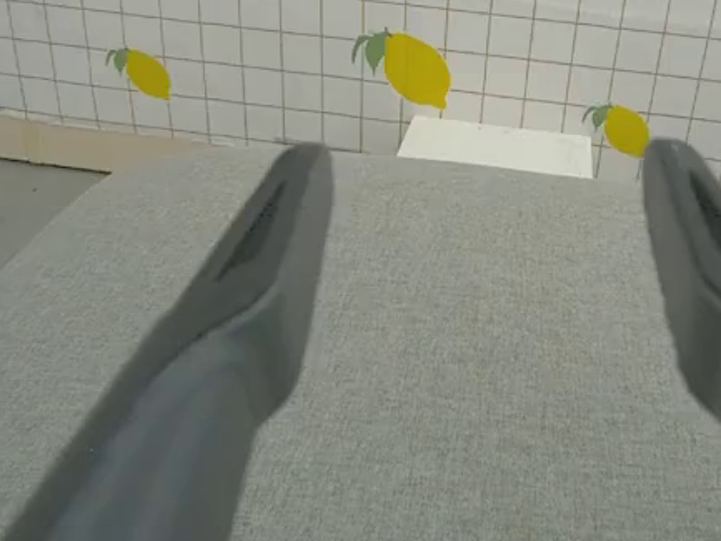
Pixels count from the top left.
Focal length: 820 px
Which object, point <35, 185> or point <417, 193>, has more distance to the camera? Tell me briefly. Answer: Farther: point <35, 185>
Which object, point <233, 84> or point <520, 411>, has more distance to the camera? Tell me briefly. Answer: Farther: point <233, 84>
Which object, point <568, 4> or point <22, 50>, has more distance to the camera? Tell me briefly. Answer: Farther: point <22, 50>
